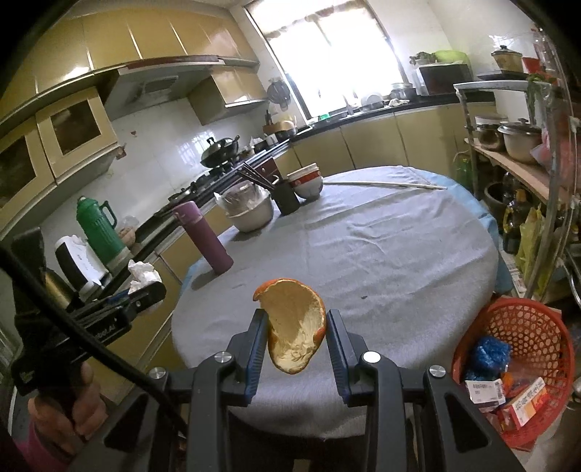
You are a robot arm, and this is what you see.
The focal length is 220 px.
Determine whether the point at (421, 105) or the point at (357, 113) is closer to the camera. The point at (421, 105)
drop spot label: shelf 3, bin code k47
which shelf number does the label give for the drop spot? shelf 3
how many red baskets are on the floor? there is one red basket on the floor.
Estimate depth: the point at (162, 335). 68.8 centimetres
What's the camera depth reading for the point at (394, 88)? 135.0 centimetres
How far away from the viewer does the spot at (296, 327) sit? 11.7 centimetres
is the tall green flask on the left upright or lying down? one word upright
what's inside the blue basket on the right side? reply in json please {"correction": "the basket on the right is red, not blue", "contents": "some packets and a dark blue bag or cloth"}
